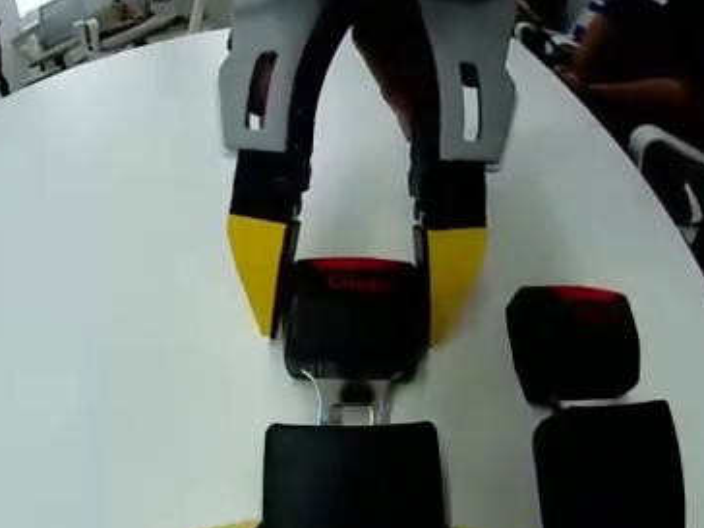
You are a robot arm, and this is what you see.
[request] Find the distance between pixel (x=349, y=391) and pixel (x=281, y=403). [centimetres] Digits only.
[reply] 2.6
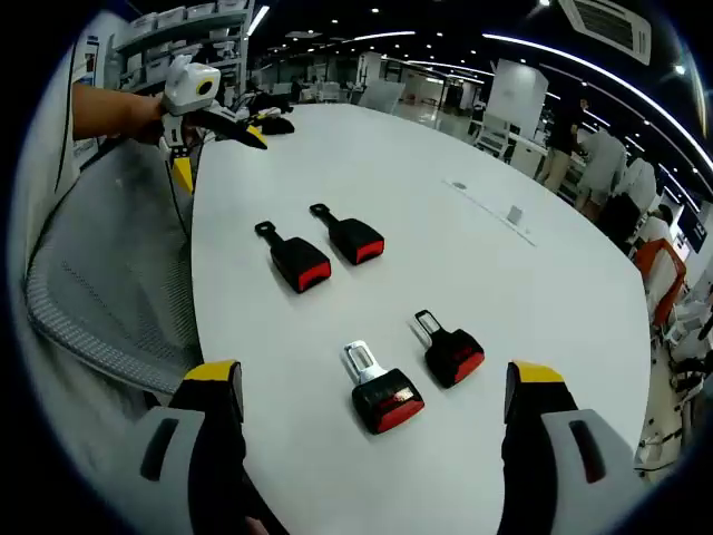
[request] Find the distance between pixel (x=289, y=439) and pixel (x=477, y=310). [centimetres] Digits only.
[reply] 28.6
